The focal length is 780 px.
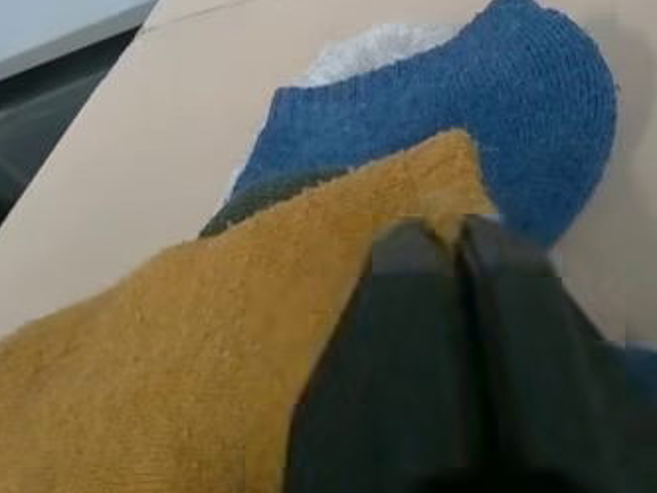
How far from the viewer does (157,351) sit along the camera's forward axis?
0.13 meters

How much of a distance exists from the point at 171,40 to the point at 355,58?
16.4cm

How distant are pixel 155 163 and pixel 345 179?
17.4 centimetres

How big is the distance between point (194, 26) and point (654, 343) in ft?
0.88

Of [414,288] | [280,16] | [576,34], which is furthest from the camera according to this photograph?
[280,16]

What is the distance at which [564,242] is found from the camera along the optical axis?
15.9cm

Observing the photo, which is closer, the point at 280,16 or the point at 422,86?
the point at 422,86

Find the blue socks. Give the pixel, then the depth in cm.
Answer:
(501, 113), 16.5 cm

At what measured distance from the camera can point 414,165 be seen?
0.378 feet

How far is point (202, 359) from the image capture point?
12.1cm

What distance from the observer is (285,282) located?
0.391 ft

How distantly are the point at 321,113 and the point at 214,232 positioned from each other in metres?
0.05

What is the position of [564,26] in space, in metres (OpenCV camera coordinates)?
(0.052, -0.048, 0.165)

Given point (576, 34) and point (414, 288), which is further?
point (576, 34)

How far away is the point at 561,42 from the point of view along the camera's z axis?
16.4 cm

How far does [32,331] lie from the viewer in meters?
0.19

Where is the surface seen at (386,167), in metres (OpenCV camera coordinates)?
(0.009, -0.012, 0.119)

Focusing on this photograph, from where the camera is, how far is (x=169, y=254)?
6.24 inches
